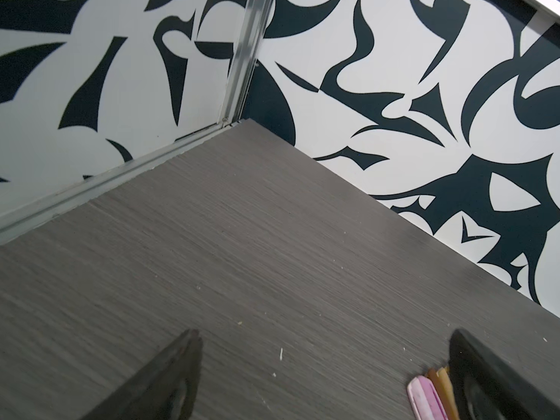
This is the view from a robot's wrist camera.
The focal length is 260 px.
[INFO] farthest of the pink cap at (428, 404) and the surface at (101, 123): surface at (101, 123)
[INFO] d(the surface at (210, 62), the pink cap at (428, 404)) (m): 0.562
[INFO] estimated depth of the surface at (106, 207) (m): 0.306
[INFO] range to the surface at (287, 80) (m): 0.530
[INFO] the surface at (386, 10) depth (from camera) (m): 0.408
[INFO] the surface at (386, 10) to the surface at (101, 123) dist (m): 0.465
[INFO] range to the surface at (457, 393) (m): 0.081
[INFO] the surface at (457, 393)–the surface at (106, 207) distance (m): 0.335
